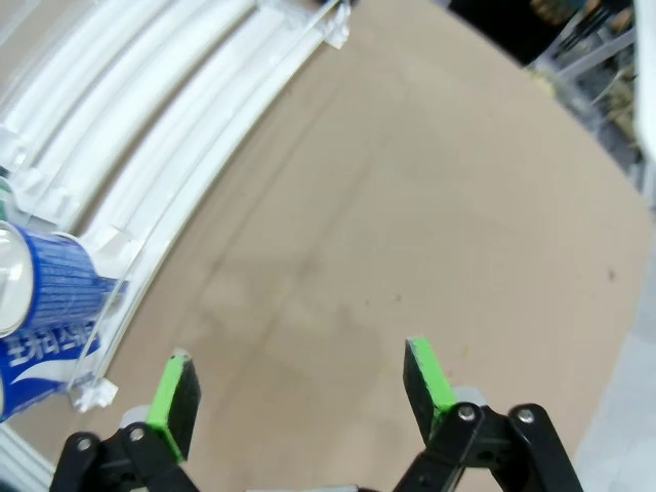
With the point at (x=17, y=197) as zero, what's the depth of the point at (x=571, y=391) (centimeters)? Roughly is fine. Just the number. Answer: 15
What depth does the camera see the point at (x=326, y=80) at (centimeters)? Roughly is fine. Just the number. Answer: 30
Which of the point at (x=127, y=304) and the point at (x=326, y=53) is at the front, depth-wise? Answer: point at (x=127, y=304)
What's the camera's distance to the point at (x=210, y=347) (centimeters)? Roughly is fine. Just the number. Answer: 26
Not the pixel distance, the real one: how far is the point at (x=326, y=53) from the point at (x=571, y=391) (centimeters)? Roughly is fine. Just the number. Answer: 43
